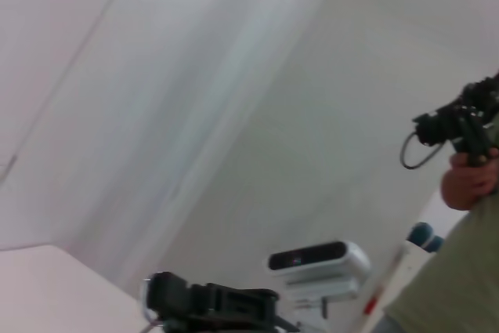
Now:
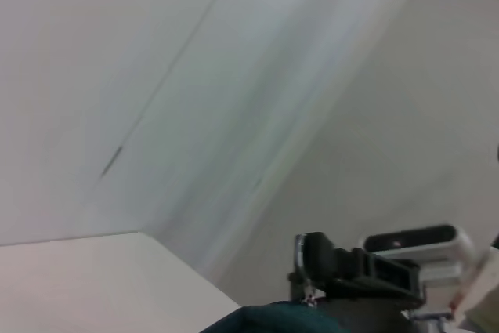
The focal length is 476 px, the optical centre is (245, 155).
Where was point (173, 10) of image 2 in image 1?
[67, 7]
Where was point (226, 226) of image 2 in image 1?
[145, 232]
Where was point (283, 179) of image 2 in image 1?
[205, 181]
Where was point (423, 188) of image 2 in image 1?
[339, 185]
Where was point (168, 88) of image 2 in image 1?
[67, 91]
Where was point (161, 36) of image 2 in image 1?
[55, 35]
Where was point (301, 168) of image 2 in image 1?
[222, 169]
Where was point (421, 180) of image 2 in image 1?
[336, 178]
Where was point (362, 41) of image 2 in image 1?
[278, 43]
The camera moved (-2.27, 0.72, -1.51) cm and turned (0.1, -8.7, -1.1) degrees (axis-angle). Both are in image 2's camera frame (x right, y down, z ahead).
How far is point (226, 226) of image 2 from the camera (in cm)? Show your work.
Same point in image 1: (145, 232)
Lens distortion: small
Without the rotation = (145, 232) rotated by (-0.1, 8.7, 1.1) degrees = (217, 230)
Shift in x = 217 - 226 = -9 px, too small to triangulate
Depth by eye: about 127.3 cm
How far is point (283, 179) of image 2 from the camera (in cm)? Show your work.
Same point in image 1: (205, 181)
Lens distortion: small
Without the rotation = (205, 181) rotated by (-0.1, 8.7, 1.1) degrees = (277, 182)
Shift in x = 277 - 283 = -6 px, too small to triangulate
Depth by eye: about 153.4 cm
